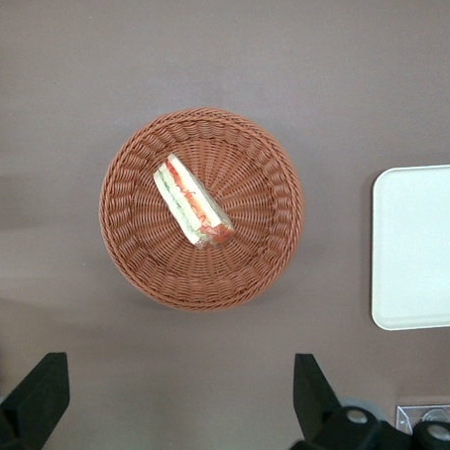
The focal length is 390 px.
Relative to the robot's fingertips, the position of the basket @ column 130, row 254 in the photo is higher.
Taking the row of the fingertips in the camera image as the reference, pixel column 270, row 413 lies below it.
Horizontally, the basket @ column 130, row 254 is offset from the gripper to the left.
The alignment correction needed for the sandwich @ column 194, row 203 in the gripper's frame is 0.9 cm to the left and 3.7 cm up.
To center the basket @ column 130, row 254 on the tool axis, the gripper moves 11.1 cm to the left and 4.5 cm down.
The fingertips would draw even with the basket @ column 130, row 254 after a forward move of 42.0 cm.
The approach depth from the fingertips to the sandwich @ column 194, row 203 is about 34.9 cm.
